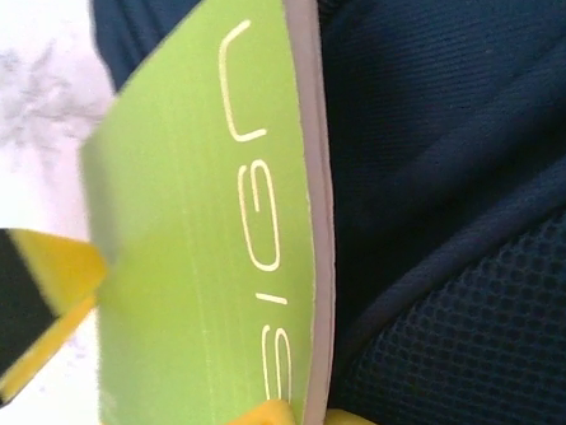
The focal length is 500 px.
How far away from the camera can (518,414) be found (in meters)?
0.078

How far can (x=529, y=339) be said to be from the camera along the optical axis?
0.076m

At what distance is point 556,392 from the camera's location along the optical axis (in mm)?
74

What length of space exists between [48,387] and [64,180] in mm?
131

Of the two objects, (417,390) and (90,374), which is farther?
(90,374)

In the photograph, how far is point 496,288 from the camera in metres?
0.078

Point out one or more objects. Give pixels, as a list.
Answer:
- book (201, 250)

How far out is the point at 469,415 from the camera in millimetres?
83

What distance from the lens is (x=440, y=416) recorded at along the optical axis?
0.087 metres

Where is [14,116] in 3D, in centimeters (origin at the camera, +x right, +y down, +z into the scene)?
(-17.2, -6.1, 32.9)

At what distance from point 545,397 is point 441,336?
1.8cm

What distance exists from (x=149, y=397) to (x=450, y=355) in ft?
0.416

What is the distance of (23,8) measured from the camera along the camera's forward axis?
1.034 ft

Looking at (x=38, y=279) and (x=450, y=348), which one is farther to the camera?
(x=38, y=279)

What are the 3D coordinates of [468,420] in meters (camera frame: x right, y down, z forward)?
(0.032, 0.036, 0.083)

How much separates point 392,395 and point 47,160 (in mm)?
268

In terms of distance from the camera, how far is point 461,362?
0.083 m

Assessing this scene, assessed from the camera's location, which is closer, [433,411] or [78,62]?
[433,411]
